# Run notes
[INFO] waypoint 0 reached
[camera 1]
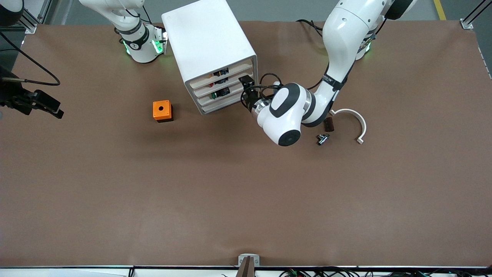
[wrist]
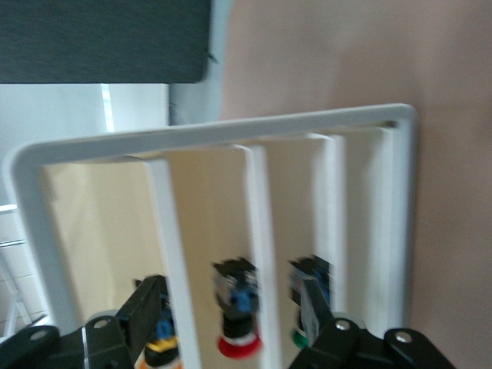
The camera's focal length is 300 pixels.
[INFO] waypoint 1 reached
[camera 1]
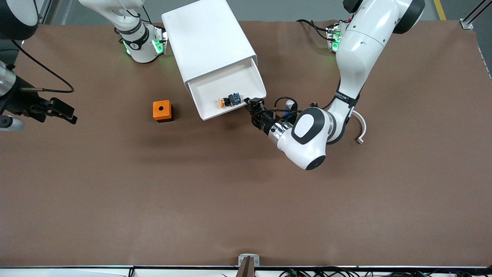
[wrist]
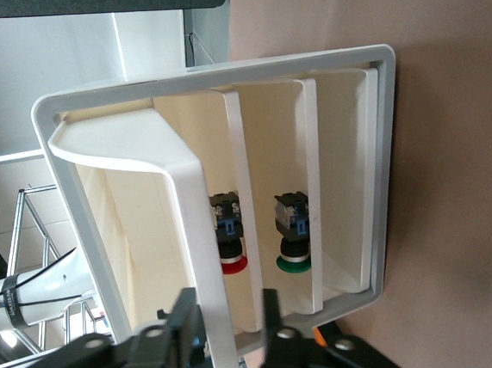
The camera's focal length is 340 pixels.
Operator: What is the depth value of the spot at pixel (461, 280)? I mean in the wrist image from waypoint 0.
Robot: 249 millimeters
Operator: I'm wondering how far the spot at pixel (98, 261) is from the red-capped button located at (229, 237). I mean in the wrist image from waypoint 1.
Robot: 123 millimeters
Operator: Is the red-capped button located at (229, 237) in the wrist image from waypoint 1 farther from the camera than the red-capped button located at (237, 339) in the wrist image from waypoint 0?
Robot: yep
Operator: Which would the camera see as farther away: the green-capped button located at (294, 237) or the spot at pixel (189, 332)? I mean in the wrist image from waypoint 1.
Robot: the green-capped button located at (294, 237)
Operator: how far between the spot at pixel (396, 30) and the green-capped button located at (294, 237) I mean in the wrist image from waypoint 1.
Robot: 211 millimeters
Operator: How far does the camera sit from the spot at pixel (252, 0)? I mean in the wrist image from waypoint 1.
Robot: 566 millimeters
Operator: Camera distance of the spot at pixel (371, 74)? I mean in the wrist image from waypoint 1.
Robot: 298 millimeters
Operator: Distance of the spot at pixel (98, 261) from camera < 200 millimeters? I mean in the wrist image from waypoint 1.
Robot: nope
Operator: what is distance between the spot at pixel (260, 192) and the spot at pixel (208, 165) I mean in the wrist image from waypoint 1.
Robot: 59 millimeters
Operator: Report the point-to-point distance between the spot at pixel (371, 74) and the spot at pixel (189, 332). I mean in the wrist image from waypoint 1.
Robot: 262 millimeters
